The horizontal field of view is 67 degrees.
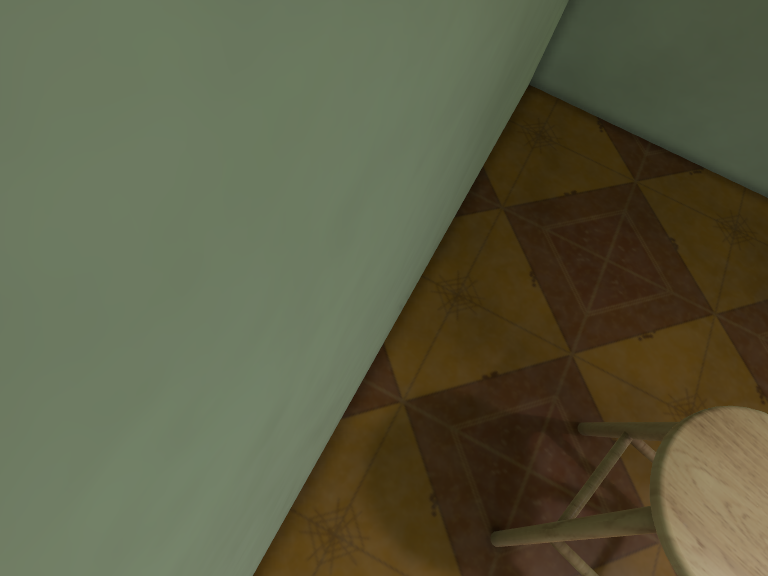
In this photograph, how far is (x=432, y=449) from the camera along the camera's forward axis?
1.18 metres

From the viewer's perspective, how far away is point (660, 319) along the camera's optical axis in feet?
4.60

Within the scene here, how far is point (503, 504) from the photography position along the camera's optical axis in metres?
1.15

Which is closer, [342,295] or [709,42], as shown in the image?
[342,295]

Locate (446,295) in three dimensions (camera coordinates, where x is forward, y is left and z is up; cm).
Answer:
(134.8, -14.6, -1.8)

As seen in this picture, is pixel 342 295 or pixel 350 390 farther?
pixel 350 390

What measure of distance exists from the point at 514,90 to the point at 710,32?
56.7cm

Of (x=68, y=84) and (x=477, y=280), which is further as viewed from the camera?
(x=477, y=280)

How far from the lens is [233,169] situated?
0.16 meters

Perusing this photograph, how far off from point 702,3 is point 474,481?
3.918 ft

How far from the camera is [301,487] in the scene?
1.09m

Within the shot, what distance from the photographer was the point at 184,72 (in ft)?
0.39

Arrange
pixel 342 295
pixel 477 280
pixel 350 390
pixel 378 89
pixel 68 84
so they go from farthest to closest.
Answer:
pixel 477 280 → pixel 350 390 → pixel 342 295 → pixel 378 89 → pixel 68 84

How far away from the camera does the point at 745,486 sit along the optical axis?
76.8cm

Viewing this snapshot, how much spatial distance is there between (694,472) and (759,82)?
1.11 m

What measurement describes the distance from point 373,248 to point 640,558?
3.338ft

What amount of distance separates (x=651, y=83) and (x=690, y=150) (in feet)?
0.79

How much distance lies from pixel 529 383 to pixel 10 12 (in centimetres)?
128.0

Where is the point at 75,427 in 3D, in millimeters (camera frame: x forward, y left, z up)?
(150, 80, -36)

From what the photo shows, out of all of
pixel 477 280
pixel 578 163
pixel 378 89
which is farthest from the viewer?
pixel 578 163

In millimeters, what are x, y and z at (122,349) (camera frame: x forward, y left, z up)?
(153, 69, -16)

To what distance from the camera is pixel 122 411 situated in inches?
6.76

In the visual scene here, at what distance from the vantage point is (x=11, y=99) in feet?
0.27
